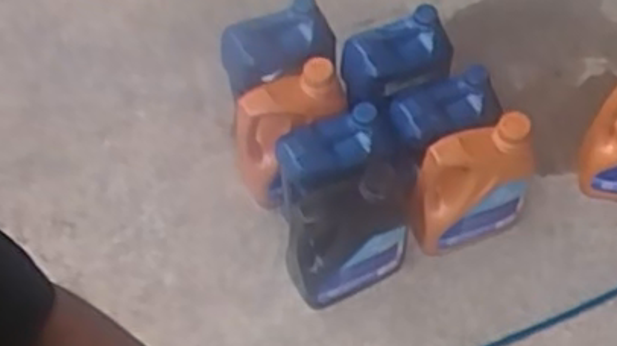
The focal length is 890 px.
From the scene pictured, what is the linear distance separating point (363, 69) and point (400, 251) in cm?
33.6

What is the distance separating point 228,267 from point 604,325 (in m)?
0.711

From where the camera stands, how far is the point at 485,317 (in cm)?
157.7

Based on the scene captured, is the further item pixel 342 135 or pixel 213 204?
pixel 213 204

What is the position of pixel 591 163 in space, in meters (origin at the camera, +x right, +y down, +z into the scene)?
(0.525, -0.018, 1.638)

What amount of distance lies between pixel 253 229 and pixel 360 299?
25.8 cm

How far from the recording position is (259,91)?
5.157 feet

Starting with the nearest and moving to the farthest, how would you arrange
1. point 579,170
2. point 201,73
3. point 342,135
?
point 342,135
point 579,170
point 201,73

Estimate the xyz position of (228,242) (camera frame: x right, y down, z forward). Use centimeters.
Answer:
(-15.7, 13.6, 175.4)

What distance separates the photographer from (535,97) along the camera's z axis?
1.771 metres

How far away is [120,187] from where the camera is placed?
1851mm

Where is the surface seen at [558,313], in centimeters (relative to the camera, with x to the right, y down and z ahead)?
(44.9, 25.2, 157.9)

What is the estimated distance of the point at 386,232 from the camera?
153.2cm

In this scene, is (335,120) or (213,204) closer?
(335,120)

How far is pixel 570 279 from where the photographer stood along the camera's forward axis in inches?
62.87

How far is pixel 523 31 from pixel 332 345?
752 millimetres

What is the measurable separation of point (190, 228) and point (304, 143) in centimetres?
35.0

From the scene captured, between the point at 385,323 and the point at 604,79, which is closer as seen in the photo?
the point at 385,323

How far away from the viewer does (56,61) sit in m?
2.024

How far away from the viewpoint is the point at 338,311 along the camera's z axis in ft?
5.364

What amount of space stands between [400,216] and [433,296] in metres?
0.200

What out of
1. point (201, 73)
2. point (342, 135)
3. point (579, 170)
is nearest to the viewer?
point (342, 135)

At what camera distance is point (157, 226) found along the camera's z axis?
1752 mm
